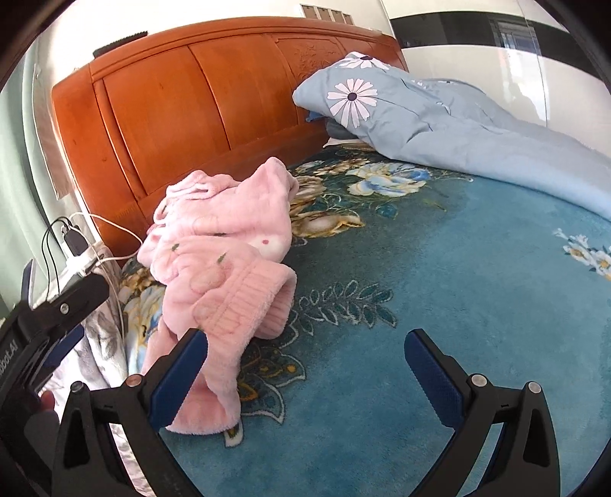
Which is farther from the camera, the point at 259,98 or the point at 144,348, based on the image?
the point at 259,98

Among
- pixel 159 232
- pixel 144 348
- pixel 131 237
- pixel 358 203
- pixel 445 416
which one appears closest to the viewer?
pixel 445 416

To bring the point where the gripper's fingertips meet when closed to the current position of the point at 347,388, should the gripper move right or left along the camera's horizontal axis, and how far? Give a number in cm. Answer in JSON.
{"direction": "right", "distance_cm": 3.1}

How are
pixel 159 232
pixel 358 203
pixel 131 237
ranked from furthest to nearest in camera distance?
1. pixel 131 237
2. pixel 358 203
3. pixel 159 232

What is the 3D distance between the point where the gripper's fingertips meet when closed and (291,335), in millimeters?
85

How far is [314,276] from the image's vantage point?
271mm

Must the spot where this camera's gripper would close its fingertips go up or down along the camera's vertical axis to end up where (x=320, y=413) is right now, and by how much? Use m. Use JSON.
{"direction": "down", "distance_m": 0.071}

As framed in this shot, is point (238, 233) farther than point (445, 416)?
Yes

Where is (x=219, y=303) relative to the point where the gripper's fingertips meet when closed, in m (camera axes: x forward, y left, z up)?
(0.040, 0.065, 0.006)

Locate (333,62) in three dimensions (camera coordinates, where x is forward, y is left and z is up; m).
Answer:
(0.664, -0.117, 0.786)

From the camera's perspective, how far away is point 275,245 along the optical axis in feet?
0.800

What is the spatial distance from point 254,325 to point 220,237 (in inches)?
5.03

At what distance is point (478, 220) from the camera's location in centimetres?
26.8

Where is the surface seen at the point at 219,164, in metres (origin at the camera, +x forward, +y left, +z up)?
(0.573, 0.231, 0.268)

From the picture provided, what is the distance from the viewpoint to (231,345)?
146 mm

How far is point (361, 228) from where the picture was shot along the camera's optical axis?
1.086ft

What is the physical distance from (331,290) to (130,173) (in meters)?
0.537

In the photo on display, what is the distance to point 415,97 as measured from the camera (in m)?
0.493

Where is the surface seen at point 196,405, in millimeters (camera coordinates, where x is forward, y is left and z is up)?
(145, 85, -111)

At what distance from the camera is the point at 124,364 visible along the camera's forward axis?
0.212 meters

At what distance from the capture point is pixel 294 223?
0.395 metres

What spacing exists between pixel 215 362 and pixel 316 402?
0.078 m

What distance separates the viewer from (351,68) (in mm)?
521

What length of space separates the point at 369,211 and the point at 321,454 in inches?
13.35

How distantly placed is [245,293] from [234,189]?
193mm

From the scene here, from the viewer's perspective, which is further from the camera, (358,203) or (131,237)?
(131,237)

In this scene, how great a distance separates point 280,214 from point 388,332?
0.163 m
